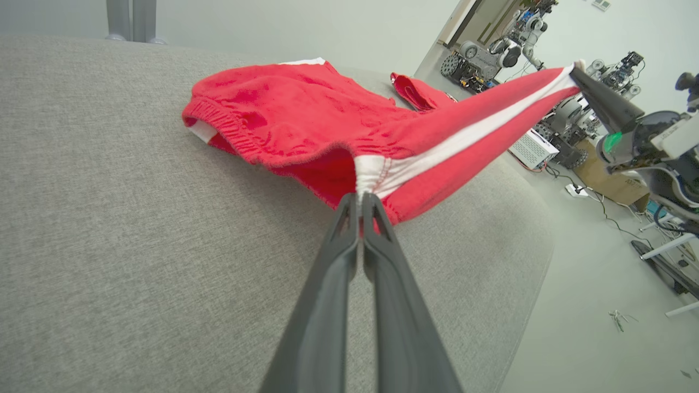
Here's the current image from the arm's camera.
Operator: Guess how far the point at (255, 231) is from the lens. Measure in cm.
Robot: 18.0 centimetres.
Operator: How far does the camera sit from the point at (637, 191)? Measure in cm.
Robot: The camera is 210.2 centimetres from the point at (637, 191).
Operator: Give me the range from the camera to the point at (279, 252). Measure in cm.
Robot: Estimated at 17.9 centimetres.
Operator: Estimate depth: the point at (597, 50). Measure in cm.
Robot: The depth is 263.3 centimetres.
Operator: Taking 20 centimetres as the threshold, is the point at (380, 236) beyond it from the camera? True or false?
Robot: False.
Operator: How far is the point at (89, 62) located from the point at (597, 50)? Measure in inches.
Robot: Estimated: 155.0 inches.
